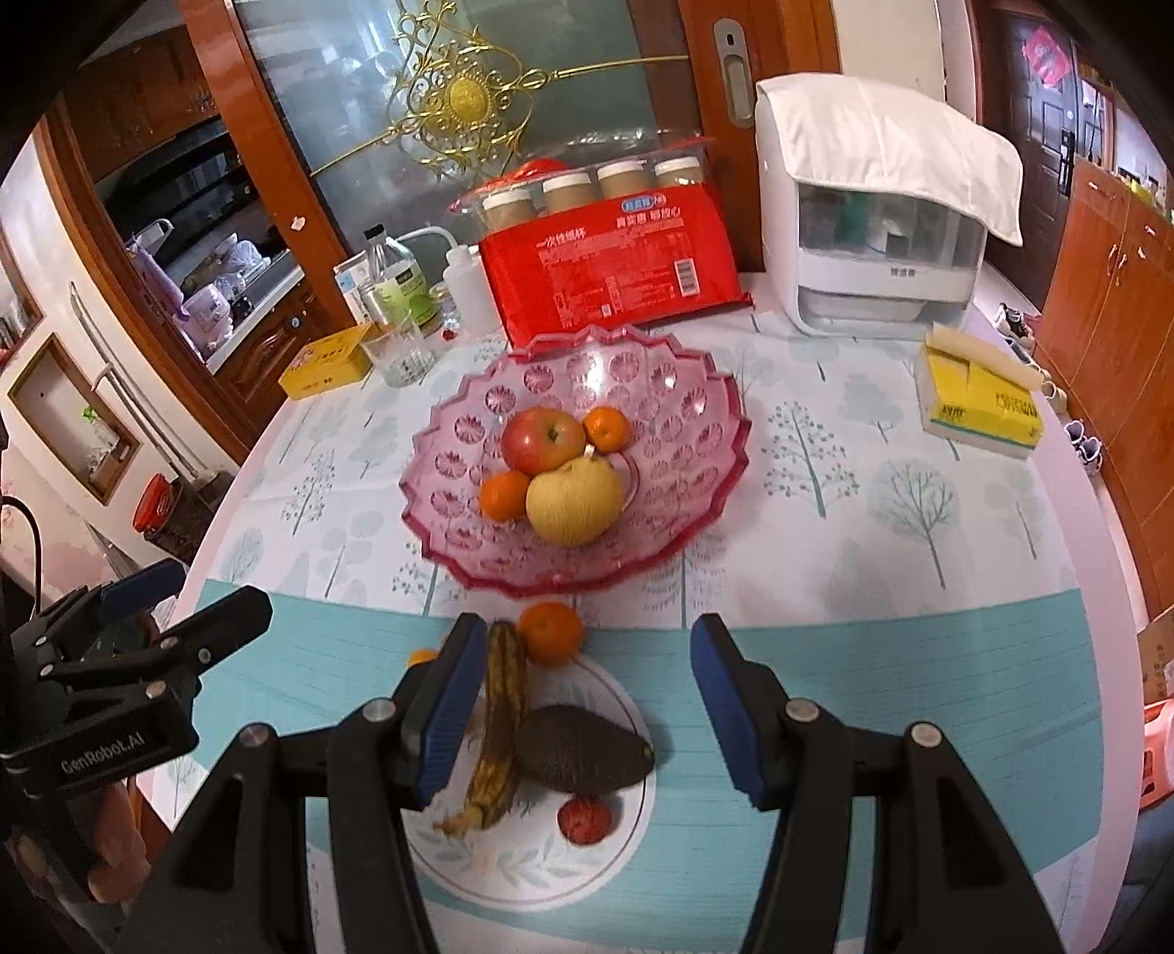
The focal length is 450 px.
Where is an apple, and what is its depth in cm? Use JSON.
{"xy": [540, 439], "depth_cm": 35.7}
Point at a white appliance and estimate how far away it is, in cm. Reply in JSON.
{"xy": [853, 246], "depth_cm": 33.7}
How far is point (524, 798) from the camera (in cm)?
25.1
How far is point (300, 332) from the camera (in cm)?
137.8
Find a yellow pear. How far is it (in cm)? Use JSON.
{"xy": [572, 501], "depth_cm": 30.8}
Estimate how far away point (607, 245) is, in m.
0.428
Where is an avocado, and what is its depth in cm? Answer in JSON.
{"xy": [564, 746], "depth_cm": 22.5}
